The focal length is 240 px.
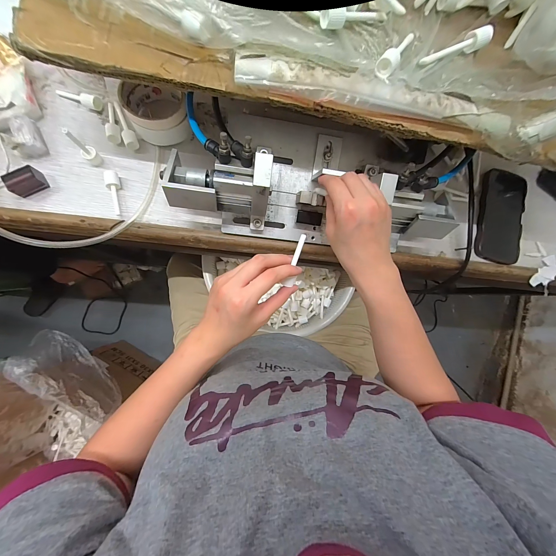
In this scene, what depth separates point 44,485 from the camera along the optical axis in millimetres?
186

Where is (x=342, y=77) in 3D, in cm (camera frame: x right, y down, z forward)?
(6.5, -20.3, 24.1)

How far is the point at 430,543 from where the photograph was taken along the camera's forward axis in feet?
0.429

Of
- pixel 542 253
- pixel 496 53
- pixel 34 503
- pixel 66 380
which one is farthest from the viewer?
pixel 66 380

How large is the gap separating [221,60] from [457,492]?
1.356 feet

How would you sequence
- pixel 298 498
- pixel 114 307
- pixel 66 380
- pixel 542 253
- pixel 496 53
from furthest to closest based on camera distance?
pixel 114 307
pixel 66 380
pixel 542 253
pixel 496 53
pixel 298 498

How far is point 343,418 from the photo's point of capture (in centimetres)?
19.9

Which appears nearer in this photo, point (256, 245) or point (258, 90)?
point (258, 90)

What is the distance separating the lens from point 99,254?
79.6 centimetres

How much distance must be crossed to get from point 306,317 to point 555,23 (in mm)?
524

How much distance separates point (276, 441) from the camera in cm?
19.2

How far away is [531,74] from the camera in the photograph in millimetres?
286

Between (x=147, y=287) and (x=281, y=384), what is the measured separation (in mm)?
983

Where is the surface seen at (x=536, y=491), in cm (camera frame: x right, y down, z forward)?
(18.8, 15.5, 17.3)

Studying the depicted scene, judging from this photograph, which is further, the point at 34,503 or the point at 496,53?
the point at 496,53

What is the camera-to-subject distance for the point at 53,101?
35.7cm

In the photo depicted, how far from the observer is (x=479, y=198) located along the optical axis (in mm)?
441

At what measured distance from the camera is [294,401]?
20.8cm

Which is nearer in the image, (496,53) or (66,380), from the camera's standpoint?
(496,53)

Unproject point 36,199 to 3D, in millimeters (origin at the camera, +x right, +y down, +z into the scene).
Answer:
(-349, -114, 345)

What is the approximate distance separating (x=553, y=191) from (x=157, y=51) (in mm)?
735

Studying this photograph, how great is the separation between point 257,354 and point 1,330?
1507 millimetres

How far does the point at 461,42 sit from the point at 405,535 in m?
0.456
